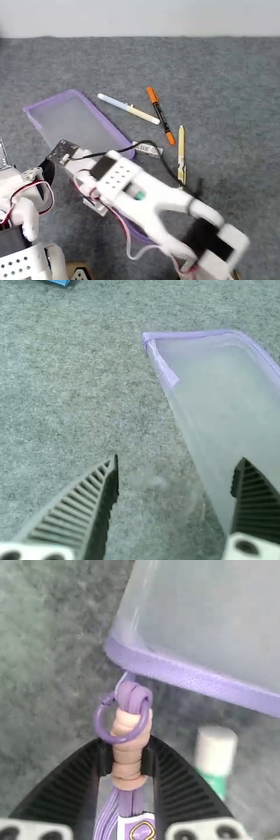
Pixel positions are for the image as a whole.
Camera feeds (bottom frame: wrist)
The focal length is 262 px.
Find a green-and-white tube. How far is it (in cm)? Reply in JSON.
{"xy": [214, 758], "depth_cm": 13.7}
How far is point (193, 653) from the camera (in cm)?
13.4
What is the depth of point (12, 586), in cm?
12.1
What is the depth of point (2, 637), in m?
0.13
